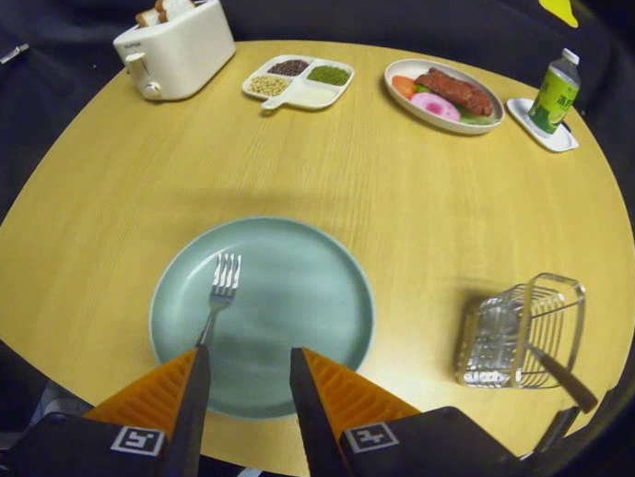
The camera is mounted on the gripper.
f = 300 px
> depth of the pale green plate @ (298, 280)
approximately 10.9 in
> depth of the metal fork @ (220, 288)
approximately 10.5 in
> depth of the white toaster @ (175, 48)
approximately 13.0 in
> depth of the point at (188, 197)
approximately 13.0 in
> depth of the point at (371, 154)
approximately 14.2 in
